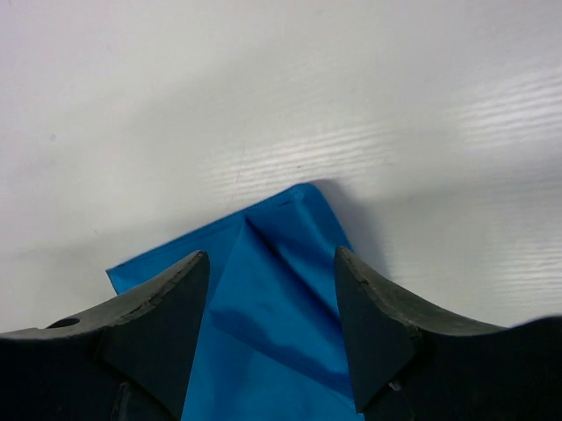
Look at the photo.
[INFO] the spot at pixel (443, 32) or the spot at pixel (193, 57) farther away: The spot at pixel (193, 57).
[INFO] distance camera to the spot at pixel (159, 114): 274 mm.
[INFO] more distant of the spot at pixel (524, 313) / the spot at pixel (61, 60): The spot at pixel (61, 60).
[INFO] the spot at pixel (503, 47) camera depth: 180 mm.
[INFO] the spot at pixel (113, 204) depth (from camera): 312 mm.
